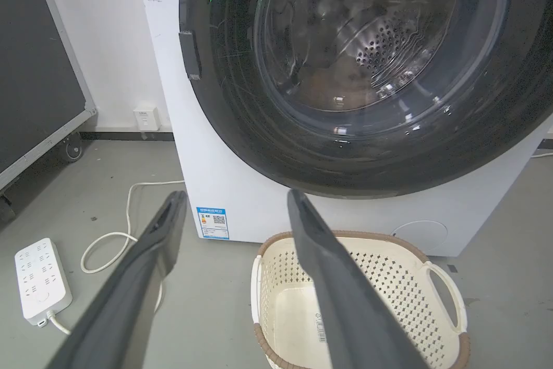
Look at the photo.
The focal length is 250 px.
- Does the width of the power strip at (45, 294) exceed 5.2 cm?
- Yep.
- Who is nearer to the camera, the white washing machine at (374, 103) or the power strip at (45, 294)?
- The white washing machine.
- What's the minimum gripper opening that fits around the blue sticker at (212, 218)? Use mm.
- 69 mm.
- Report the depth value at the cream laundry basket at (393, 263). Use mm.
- 484 mm.
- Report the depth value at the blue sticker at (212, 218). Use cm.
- 60.2 cm.
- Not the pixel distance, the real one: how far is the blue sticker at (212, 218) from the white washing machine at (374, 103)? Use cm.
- 40.5 cm.
